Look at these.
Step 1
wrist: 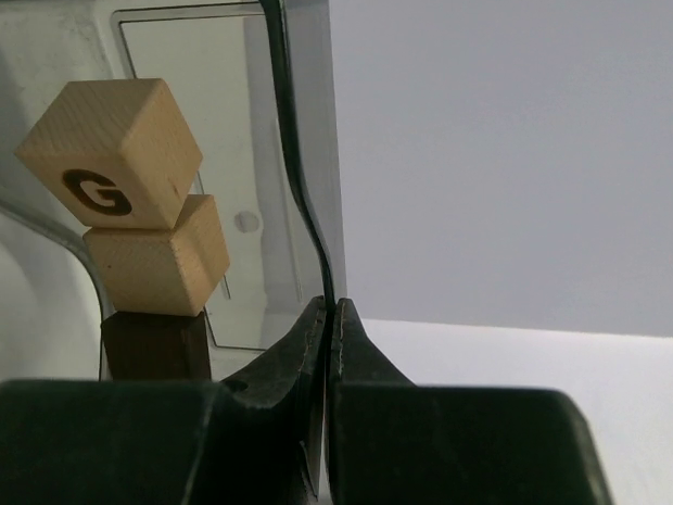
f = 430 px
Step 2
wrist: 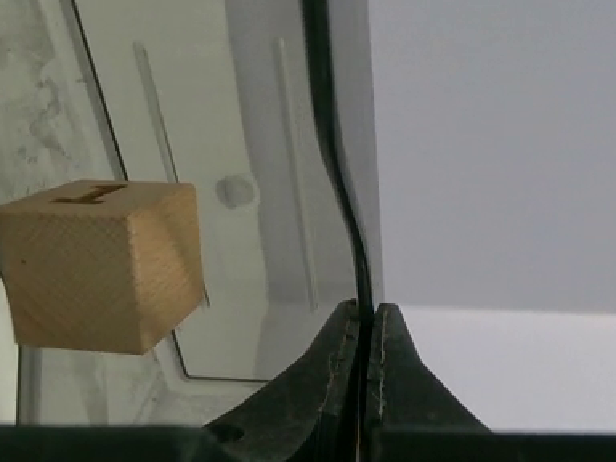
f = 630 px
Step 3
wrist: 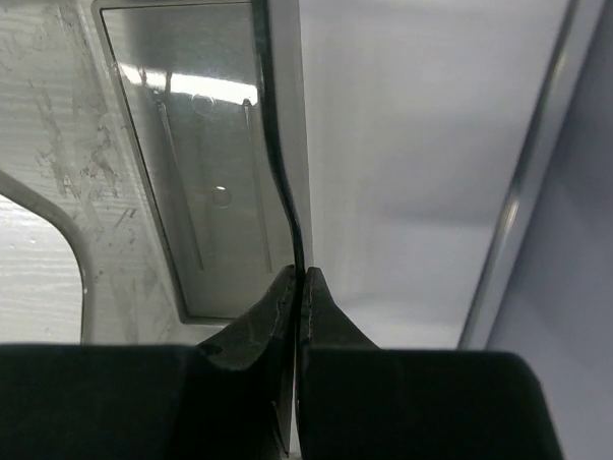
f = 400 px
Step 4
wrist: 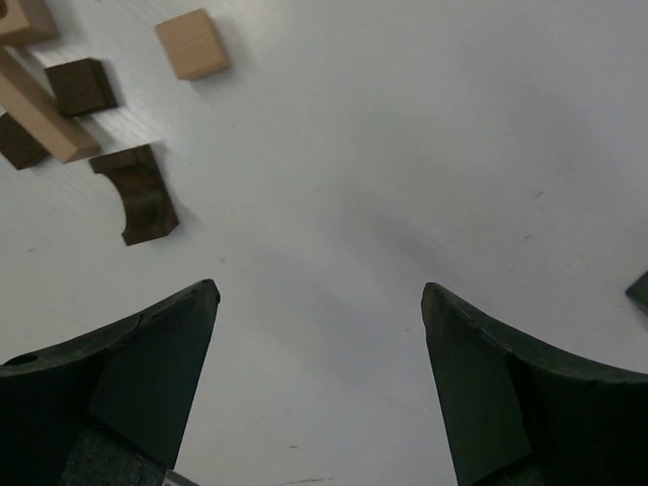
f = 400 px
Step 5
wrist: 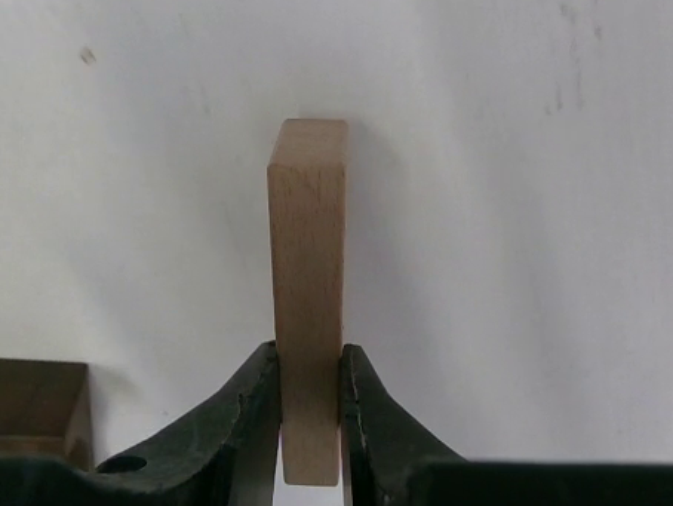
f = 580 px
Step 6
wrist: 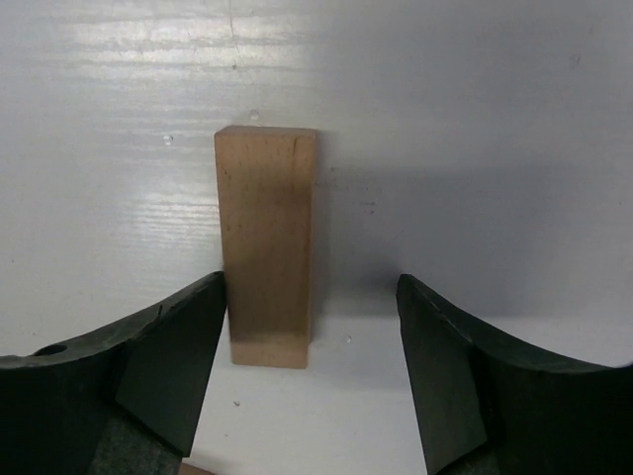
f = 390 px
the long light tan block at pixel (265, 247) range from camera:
5.1 in
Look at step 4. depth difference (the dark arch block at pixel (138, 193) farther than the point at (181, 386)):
5.8 in
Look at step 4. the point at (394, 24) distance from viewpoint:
10.4 in
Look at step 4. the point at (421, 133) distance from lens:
11.4 in
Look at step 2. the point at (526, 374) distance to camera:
28.8 in
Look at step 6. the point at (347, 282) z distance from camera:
5.9 in
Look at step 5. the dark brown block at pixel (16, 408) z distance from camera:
5.9 in
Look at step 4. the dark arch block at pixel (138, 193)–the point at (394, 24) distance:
8.1 in
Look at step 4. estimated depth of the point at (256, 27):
10.1 in
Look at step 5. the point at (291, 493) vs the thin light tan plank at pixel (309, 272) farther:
The point at (291, 493)
